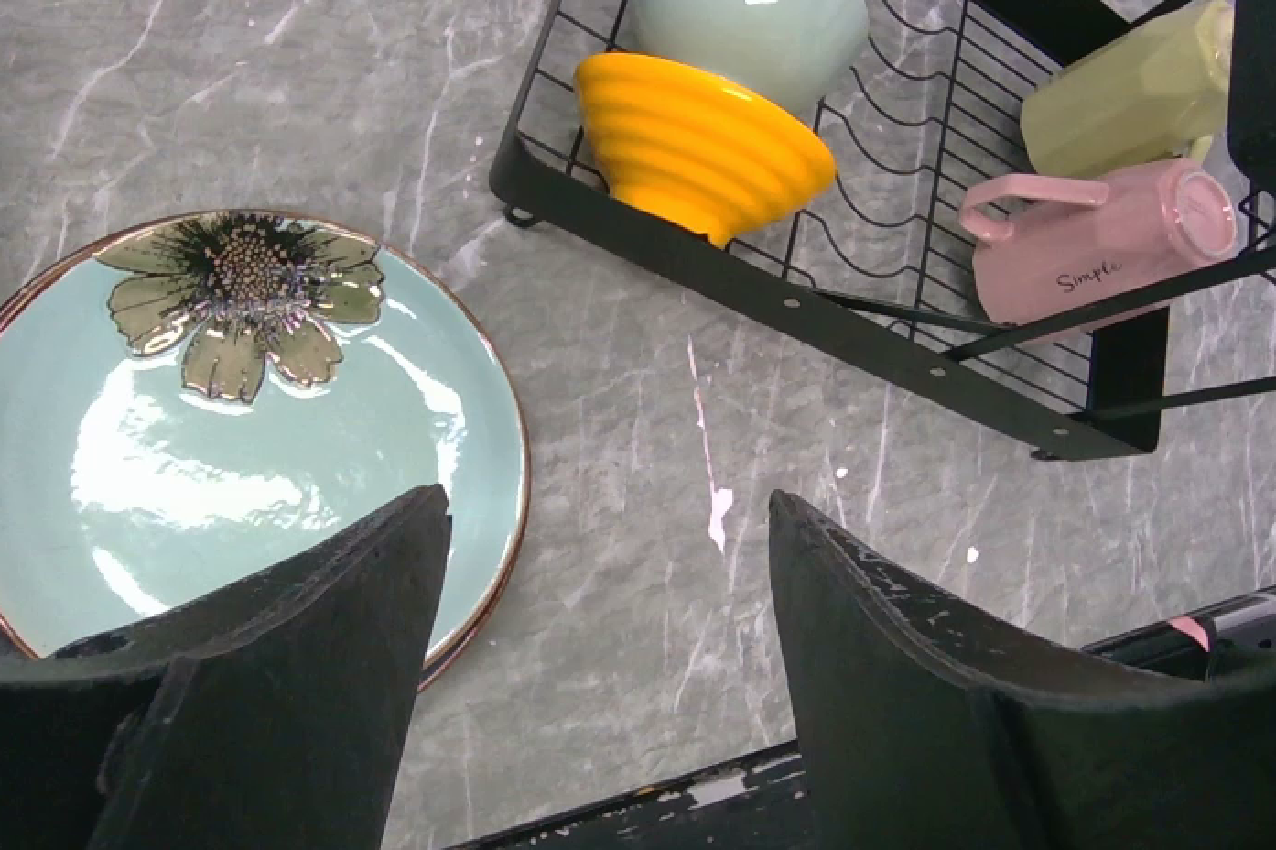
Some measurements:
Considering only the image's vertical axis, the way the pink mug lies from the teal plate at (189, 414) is up.
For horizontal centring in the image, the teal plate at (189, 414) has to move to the right.
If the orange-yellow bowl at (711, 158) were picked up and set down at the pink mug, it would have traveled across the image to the right.
